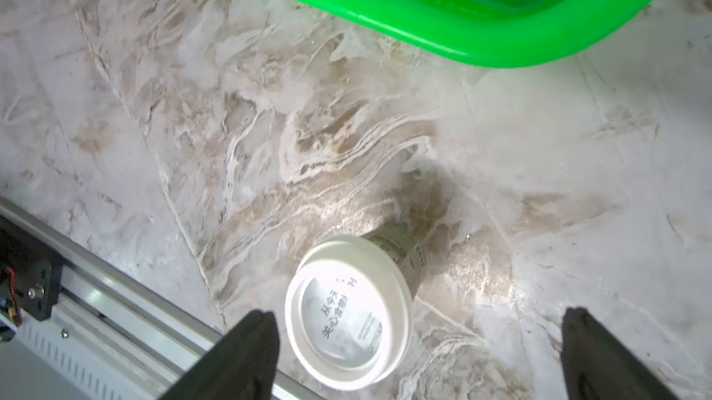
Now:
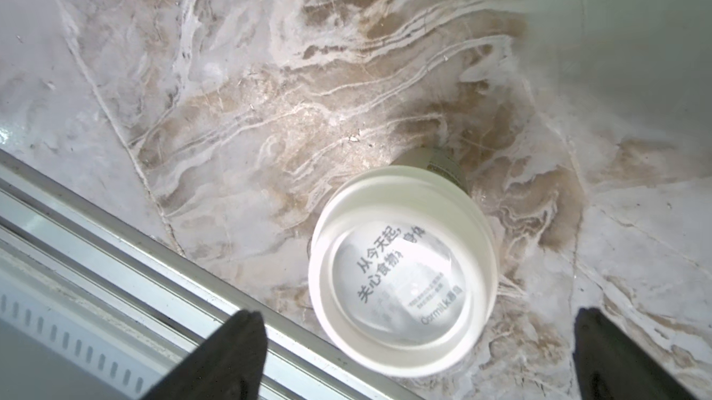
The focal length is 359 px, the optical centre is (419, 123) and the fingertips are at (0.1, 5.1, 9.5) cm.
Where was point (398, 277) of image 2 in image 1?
[348, 317]
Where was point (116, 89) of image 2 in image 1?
[189, 215]
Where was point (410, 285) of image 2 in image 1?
[356, 322]
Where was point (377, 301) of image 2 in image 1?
[336, 336]
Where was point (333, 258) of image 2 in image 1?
[301, 304]
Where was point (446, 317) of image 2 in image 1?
[377, 341]
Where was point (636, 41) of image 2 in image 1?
[511, 124]
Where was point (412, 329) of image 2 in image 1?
[360, 356]
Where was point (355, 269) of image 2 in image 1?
[320, 313]
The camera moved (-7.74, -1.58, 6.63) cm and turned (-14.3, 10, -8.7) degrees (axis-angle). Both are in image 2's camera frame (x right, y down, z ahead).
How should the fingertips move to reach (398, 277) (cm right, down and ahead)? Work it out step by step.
In image 1: (348, 317)
Lens distortion: small
With the camera's turn undone = (348, 317) rotated by (14.3, -10, 8.7) degrees = (268, 204)
Shift in x = 268 - 398 = -130 px
Pixels from centre = 268 - 419 = -151 px
Depth = (focal length * move right - pixels from centre * move ahead) / shift = (359 * (-7.74) - (-151) * 6.63) / (-130) = (-2778.66 - (-1001.13)) / (-130) = -1777.53 / (-130) = 13.7 cm
Right of the camera: about -0.8 cm
Down from the camera: about 5.5 cm
Offset = (right, down, depth) - fingertips = (-0.8, 5.5, 13.7) - (0.1, 5.1, 9.5) = (-0.9, 0.4, 4.2) cm
Between the fingers? no
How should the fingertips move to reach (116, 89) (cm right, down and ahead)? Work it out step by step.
In image 1: (189, 215)
Lens distortion: small
With the camera's turn undone = (189, 215) rotated by (14.3, -10, 8.7) degrees = (89, 85)
Shift in x = 89 - 116 = -27 px
Pixels from centre = 89 - 419 = -330 px
Depth = (focal length * move right - pixels from centre * move ahead) / shift = (359 * (-7.74) - (-330) * 6.63) / (-27) = (-2778.66 - (-2187.9)) / (-27) = -590.76 / (-27) = 21.9 cm
Right of the camera: about -18.5 cm
Down from the camera: about -1.9 cm
Offset = (right, down, depth) - fingertips = (-18.5, -1.9, 21.9) - (0.1, 5.1, 9.5) = (-18.6, -7.0, 12.4) cm
Between the fingers? no
